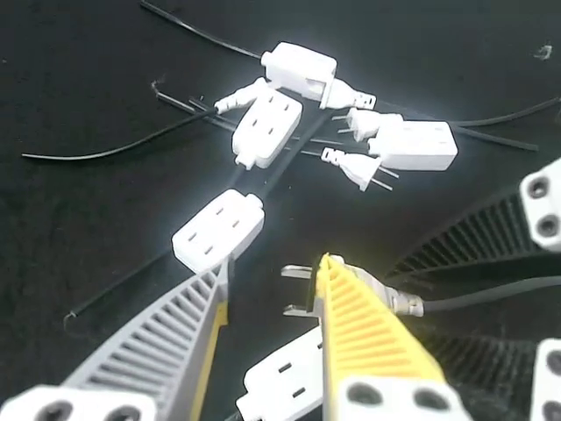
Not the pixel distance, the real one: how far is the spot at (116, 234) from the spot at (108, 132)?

7.9 cm

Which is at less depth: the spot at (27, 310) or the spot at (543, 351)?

the spot at (543, 351)

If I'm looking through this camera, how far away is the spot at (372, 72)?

33.1 cm

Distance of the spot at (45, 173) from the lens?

24.8 cm

